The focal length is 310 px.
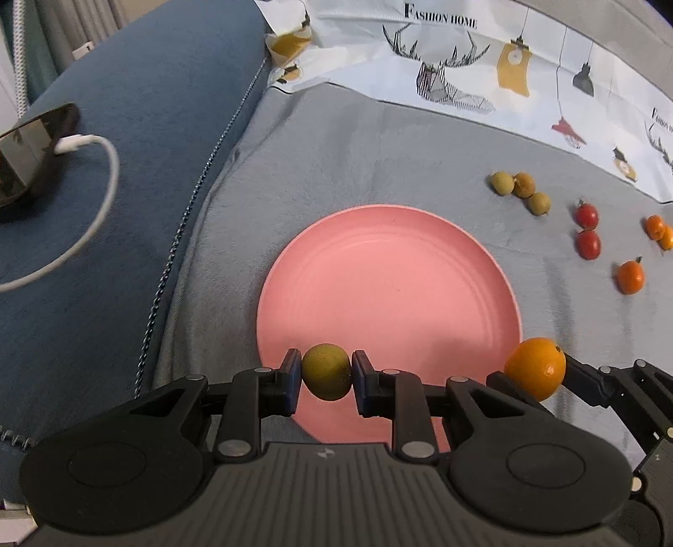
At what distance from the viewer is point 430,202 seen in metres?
0.296

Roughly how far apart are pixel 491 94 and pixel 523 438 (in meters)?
0.517

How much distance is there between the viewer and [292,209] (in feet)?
0.890

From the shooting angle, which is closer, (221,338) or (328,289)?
(221,338)

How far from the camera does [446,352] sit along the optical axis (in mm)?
222

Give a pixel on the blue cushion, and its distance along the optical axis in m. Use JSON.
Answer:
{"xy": [147, 126], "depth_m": 0.177}

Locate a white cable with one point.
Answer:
(113, 172)

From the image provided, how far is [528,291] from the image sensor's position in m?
0.253

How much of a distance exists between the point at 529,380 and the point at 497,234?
0.606 ft

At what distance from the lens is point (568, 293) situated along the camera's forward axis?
0.819 feet

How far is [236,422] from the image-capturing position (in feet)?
0.228

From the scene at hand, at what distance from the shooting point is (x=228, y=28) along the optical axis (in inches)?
10.28

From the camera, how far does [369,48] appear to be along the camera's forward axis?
0.414 meters

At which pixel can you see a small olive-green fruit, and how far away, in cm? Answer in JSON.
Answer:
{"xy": [326, 370], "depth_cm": 12.7}

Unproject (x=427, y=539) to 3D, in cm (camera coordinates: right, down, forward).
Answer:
(1.6, 4.1, 3.5)

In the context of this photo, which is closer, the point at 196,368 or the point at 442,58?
the point at 196,368

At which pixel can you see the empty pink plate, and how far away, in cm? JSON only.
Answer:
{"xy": [390, 274], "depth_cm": 24.8}

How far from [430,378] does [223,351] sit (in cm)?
15.1

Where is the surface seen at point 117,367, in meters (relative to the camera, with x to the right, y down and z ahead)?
(-0.131, 0.054, 0.158)

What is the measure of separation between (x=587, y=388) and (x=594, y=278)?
0.699ft

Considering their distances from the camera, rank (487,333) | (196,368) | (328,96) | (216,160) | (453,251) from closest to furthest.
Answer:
(196,368) < (487,333) < (453,251) < (216,160) < (328,96)
